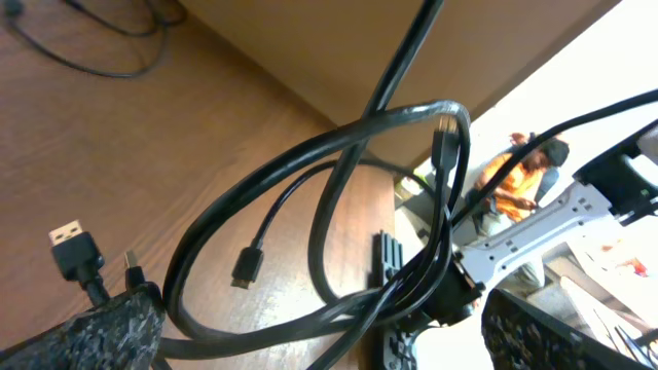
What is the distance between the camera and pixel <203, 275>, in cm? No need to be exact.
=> 40
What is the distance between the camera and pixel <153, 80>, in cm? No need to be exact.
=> 58
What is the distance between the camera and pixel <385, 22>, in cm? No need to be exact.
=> 80
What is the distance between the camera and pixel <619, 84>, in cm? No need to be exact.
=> 208
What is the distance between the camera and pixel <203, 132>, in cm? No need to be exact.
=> 57
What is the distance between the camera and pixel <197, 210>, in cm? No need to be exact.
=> 46
